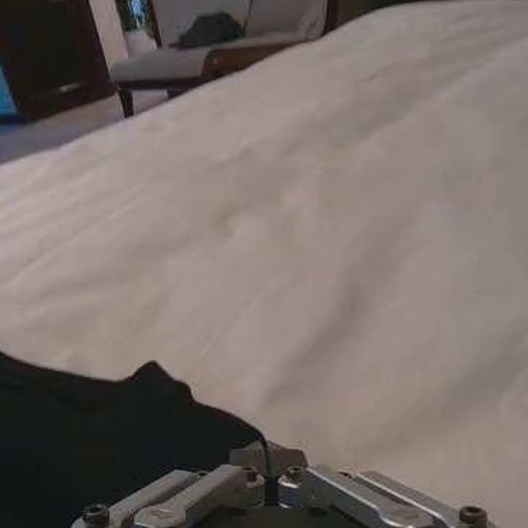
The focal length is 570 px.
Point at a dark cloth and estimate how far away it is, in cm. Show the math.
Position in the image: (212, 29)
Edge pixels: (181, 35), (238, 24)
Span in pixels = sqrt((238 - 181)^2 + (35 - 24)^2) = 58 px
True span ≈ 36.1 cm
Distance = focal length * true span / span in pixels = 570 * 36.1 / 58 = 354.8 cm
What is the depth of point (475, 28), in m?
0.873
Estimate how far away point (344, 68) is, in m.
0.789
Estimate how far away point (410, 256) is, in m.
0.328
